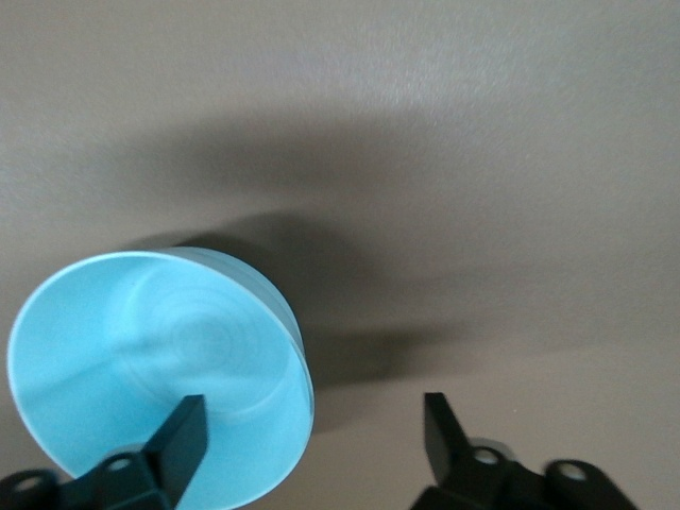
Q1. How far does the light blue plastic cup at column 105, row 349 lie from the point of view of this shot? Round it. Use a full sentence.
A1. The light blue plastic cup at column 105, row 349 sits 20 cm from the camera.

